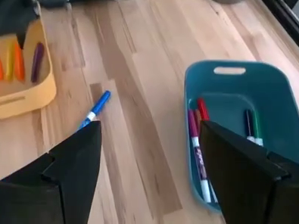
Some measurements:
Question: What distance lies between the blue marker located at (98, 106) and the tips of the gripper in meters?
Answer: 0.300

